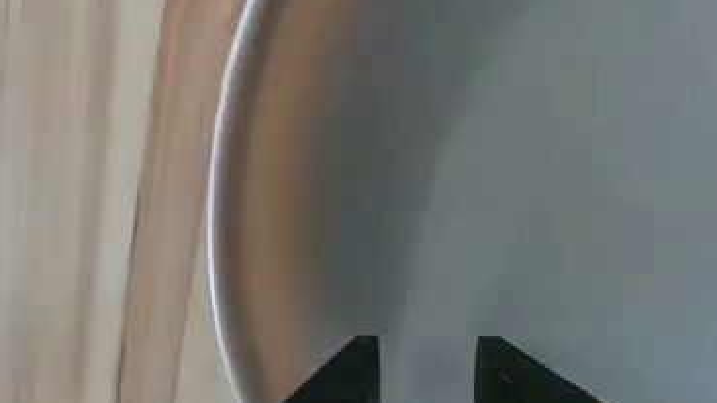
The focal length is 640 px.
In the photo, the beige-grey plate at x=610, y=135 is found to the right of the gripper.
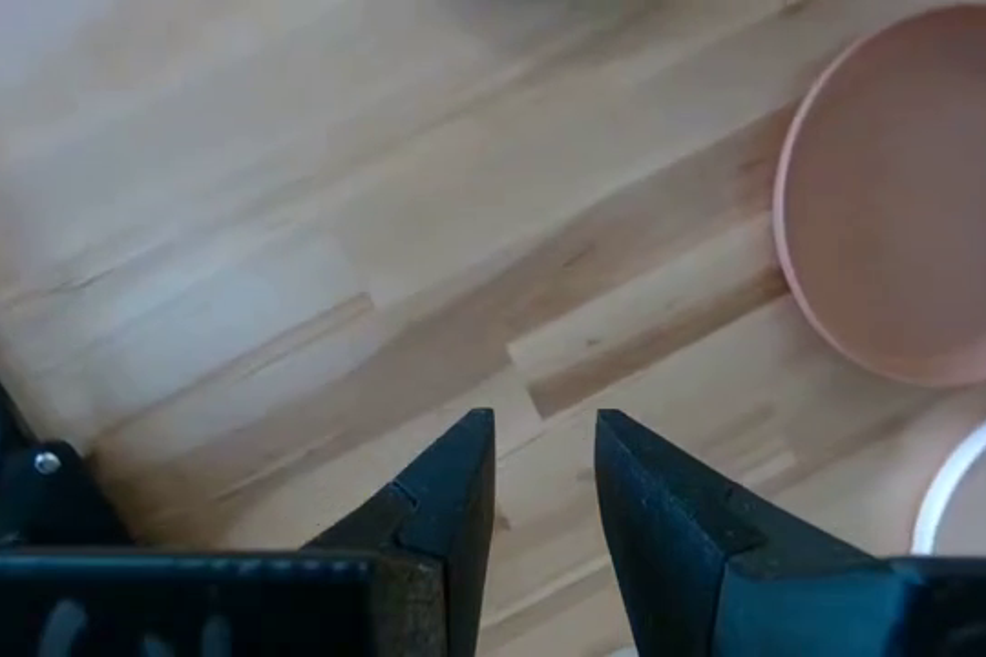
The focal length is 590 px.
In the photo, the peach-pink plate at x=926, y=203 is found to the right of the gripper.
